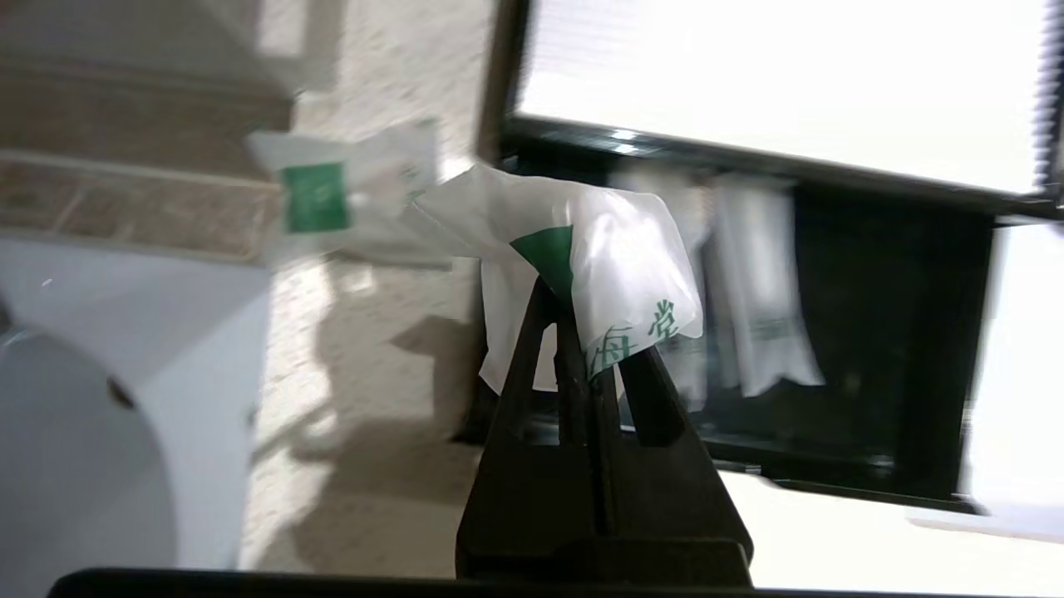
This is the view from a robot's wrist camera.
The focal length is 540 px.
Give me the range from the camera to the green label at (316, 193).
10.3 inches.
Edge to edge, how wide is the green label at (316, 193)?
1.1 inches.
